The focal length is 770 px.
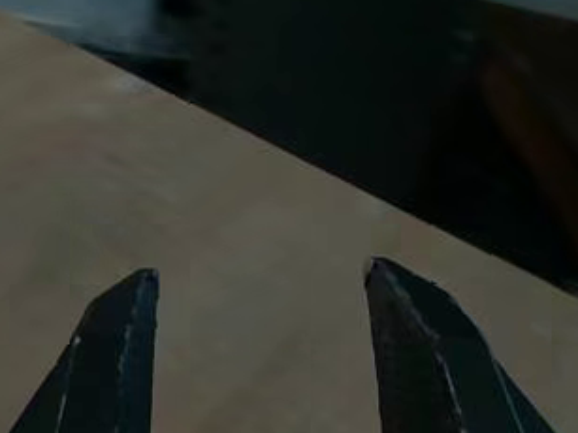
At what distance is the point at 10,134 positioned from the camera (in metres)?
0.41

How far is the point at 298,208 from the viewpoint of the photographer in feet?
1.36

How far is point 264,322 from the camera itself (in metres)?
0.34

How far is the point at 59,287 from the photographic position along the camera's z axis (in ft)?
1.06

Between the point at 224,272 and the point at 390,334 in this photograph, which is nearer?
the point at 390,334

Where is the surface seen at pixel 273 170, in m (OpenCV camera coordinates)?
(-0.009, -0.027, 0.442)

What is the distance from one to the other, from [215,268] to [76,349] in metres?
0.28

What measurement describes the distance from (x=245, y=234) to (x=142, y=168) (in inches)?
2.83

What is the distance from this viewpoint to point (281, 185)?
431 mm

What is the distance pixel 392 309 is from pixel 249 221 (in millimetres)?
297

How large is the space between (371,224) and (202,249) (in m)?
0.10

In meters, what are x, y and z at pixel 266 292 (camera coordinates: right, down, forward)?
(-0.011, 0.035, 0.356)

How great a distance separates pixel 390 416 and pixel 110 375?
3.5cm

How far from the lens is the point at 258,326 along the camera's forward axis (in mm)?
336

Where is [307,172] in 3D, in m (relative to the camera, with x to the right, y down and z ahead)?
(0.010, -0.026, 0.449)

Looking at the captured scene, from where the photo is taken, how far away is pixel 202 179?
16.38 inches

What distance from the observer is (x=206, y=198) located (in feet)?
1.32

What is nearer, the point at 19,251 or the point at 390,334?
the point at 390,334

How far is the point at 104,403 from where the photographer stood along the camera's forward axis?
0.249ft

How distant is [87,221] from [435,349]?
11.80 inches
